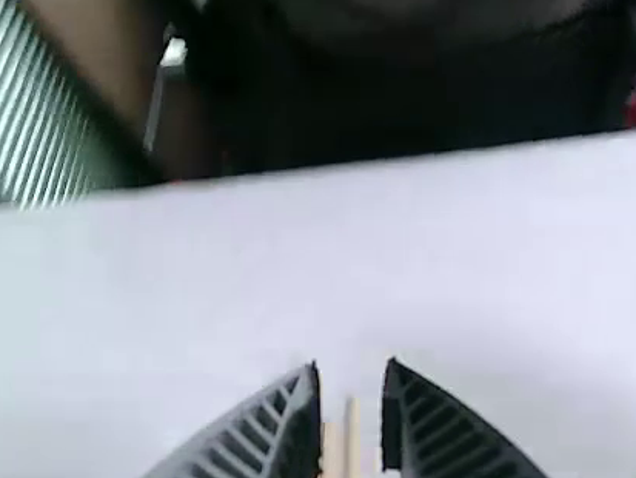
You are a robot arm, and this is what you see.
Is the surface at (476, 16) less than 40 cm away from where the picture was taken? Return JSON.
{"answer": false}
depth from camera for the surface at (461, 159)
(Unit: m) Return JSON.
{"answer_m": 0.398}
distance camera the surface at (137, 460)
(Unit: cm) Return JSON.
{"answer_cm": 32.1}
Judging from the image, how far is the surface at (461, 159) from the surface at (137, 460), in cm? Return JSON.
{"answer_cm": 23.2}
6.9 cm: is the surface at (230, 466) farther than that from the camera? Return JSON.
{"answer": true}
